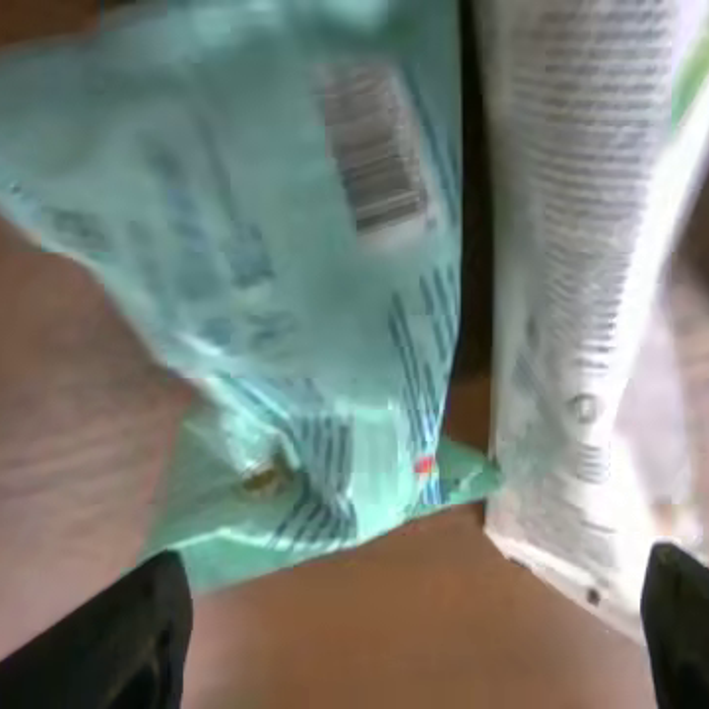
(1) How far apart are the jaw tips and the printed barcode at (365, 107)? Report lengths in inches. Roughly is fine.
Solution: 3in
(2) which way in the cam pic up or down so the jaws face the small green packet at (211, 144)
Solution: Up
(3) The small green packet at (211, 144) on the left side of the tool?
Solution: Yep
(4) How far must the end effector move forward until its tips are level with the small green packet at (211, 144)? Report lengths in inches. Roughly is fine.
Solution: 1in
